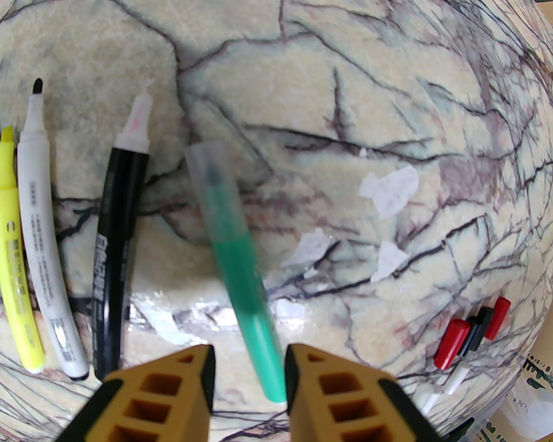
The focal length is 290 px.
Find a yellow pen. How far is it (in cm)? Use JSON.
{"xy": [15, 259], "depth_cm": 8.9}
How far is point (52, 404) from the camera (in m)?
0.11
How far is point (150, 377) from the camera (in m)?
0.07
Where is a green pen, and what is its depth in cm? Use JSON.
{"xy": [235, 259], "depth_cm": 10.4}
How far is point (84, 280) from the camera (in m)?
0.11
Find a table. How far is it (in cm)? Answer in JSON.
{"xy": [389, 64], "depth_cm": 11.2}
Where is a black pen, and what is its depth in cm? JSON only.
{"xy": [114, 259], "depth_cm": 9.4}
